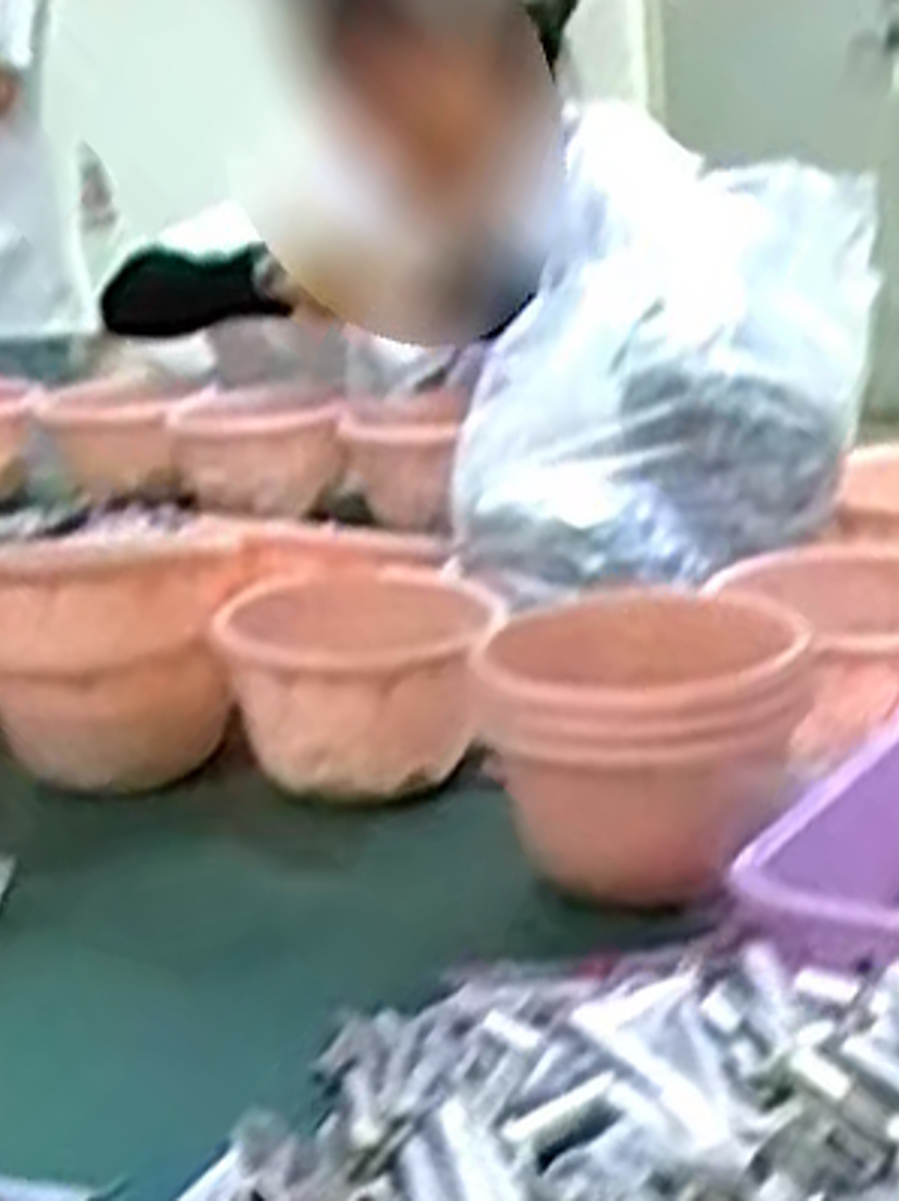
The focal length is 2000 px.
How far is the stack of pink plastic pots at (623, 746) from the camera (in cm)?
88.0
